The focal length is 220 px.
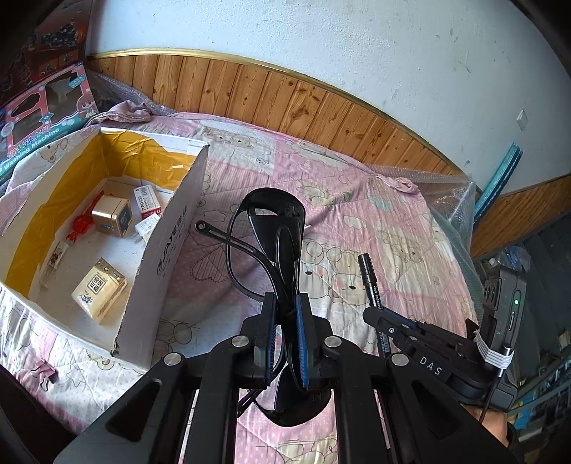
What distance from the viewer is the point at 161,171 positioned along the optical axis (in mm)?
331

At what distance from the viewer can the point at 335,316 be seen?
330 mm

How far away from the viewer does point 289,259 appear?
0.404 feet

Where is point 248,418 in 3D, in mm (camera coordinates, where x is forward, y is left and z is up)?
(194, 43, -209)

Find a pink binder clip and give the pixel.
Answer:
(44, 369)

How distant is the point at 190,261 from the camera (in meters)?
0.30

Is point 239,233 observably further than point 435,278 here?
No

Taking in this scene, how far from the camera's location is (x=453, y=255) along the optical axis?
1.970 ft

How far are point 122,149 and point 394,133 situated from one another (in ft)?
2.63

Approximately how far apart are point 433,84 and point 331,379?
87.2 cm

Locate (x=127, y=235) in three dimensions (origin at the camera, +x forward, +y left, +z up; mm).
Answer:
(284, 252, 10)

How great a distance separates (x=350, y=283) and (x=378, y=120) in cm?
57.4

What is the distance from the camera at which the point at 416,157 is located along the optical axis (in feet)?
2.33

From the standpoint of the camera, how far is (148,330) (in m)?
0.18

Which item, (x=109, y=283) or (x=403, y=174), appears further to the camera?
(x=403, y=174)

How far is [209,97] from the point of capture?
1.819 feet

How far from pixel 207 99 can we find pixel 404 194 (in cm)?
78.3

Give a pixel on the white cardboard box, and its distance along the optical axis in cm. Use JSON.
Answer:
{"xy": [167, 250], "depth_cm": 22.4}

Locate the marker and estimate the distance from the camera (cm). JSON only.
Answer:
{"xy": [369, 281], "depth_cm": 22.0}
